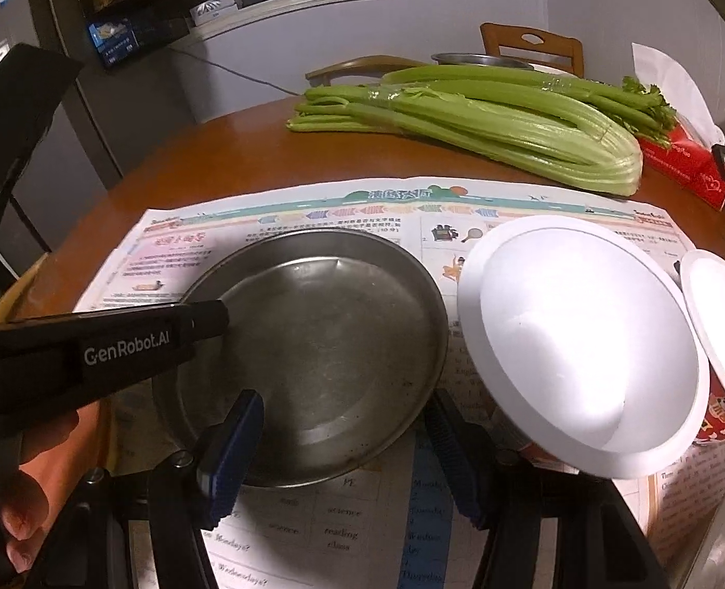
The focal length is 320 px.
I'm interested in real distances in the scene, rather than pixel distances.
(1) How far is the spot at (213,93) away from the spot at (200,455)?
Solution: 142.3cm.
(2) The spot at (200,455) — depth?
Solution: 7.2cm.
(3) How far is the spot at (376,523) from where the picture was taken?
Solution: 9.5cm.
